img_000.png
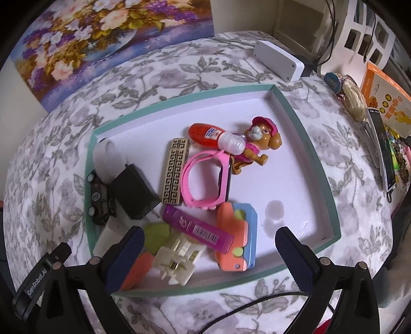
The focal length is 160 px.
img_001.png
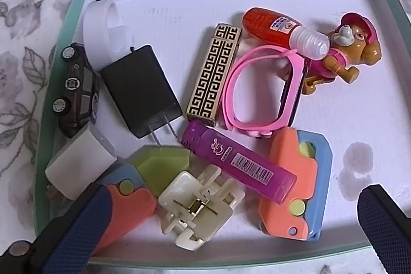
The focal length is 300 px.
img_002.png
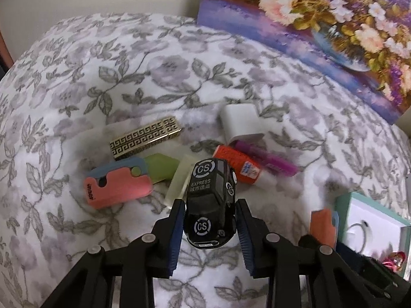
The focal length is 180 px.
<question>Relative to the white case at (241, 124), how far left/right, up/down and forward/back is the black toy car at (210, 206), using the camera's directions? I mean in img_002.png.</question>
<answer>Left by 3.6 centimetres / down by 6.6 centimetres / back by 9.3 centimetres</answer>
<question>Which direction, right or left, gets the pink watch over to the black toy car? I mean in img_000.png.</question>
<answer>Left</answer>
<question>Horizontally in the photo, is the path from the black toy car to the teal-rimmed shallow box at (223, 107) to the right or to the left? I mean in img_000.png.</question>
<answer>Right</answer>
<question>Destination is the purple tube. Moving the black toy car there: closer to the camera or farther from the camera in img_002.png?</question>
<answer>Farther</answer>
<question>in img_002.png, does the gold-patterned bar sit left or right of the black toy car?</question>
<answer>Left</answer>
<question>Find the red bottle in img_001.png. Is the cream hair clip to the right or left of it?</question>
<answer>Left</answer>
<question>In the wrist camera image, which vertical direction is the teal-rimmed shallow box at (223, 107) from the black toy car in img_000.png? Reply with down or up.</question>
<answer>Up</answer>
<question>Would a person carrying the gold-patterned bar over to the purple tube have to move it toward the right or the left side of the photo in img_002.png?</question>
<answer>Right</answer>
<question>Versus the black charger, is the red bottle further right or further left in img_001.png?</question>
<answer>Right</answer>
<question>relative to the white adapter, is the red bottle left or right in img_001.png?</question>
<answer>Right</answer>
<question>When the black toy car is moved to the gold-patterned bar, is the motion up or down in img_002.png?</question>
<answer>Up</answer>
